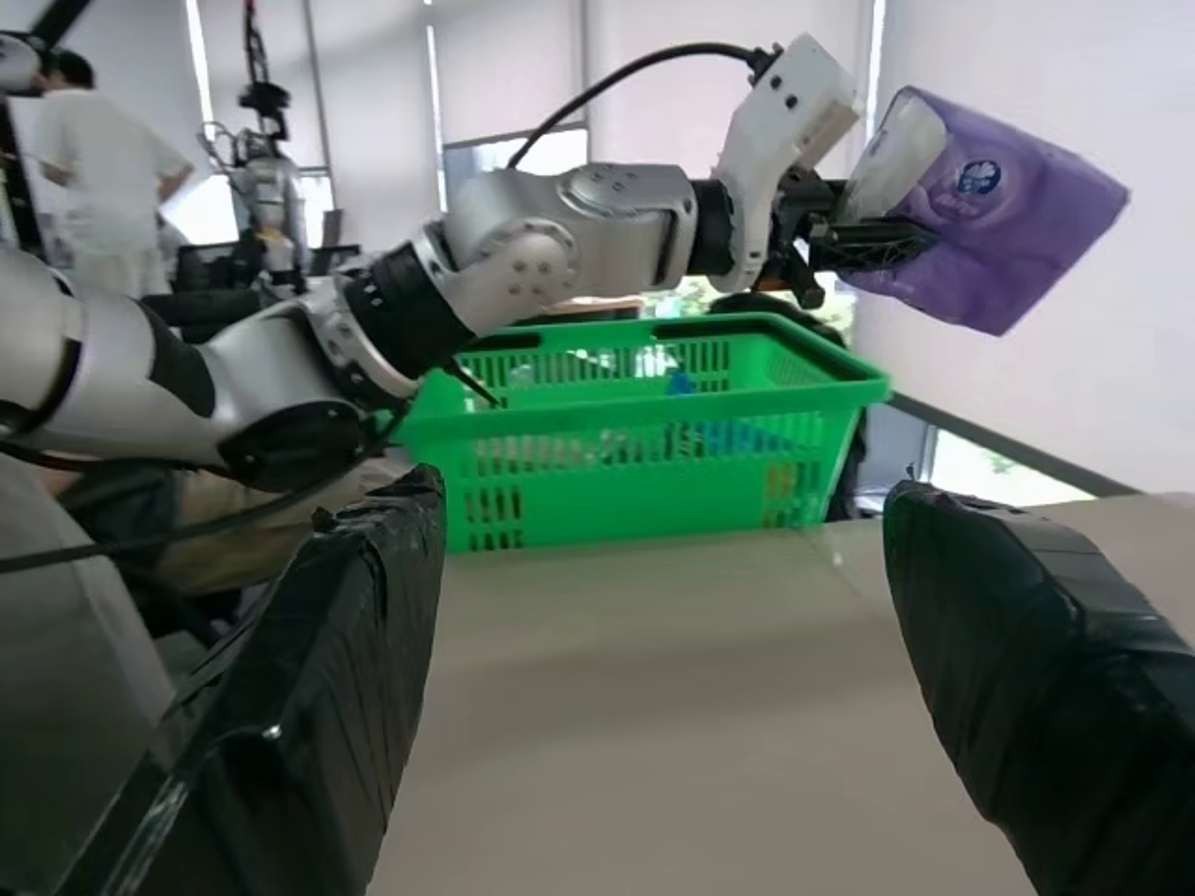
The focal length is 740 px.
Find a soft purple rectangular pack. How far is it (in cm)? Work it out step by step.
Pixel: (1014, 206)
Opposite edges: (855, 174), (1074, 264)
Span in pixels = sqrt((1074 - 855)^2 + (264 - 174)^2) = 237 px
Physical span: about 11.6 cm
Distance from the camera = focal length * physical span / span in pixels = 740 * 11.6 / 237 = 36.2 cm
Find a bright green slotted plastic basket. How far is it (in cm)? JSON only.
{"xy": [562, 448], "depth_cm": 55.4}
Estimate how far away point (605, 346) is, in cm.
79.8
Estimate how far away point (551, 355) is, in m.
0.80
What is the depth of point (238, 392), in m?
0.33
